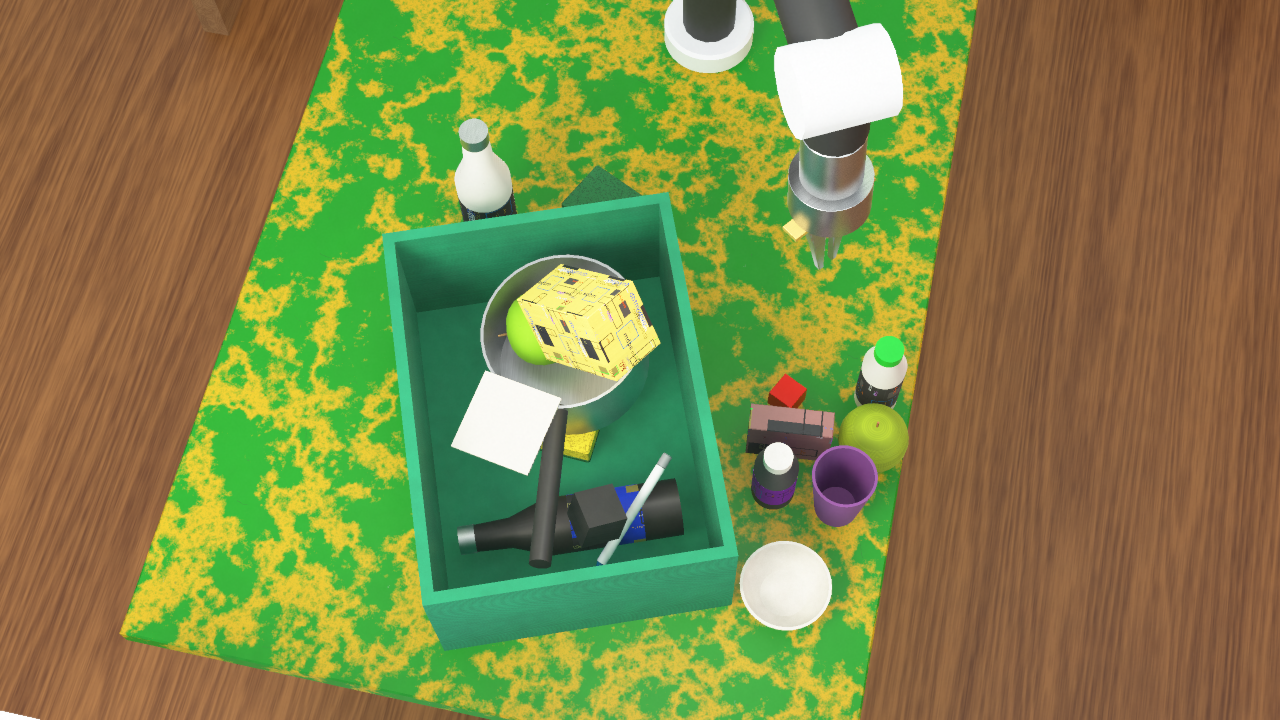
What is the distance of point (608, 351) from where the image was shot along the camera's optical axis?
1.608 meters

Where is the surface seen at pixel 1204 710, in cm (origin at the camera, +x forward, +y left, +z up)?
(252.7, -86.8, -53.9)

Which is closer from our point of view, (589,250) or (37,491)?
(589,250)

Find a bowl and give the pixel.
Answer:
(785,585)

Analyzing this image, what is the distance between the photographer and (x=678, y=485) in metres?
1.757

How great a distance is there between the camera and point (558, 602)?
159.6 centimetres

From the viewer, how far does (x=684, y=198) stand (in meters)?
1.905

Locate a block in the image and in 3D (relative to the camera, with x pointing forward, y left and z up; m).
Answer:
[596, 515], at (1.628, 0.043, -0.154)

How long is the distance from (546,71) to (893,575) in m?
1.076

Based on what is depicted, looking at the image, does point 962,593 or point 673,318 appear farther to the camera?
point 962,593

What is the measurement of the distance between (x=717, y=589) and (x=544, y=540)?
188 mm

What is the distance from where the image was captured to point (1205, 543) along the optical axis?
2.636m

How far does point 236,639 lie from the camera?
66.85 inches

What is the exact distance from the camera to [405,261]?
1734 millimetres

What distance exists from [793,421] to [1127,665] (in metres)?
1.114

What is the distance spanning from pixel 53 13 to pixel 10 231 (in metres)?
0.465

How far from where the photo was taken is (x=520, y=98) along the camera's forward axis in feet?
6.442

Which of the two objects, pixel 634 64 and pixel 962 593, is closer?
pixel 634 64

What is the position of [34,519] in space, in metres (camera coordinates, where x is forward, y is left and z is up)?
(2.679, 0.987, -0.260)
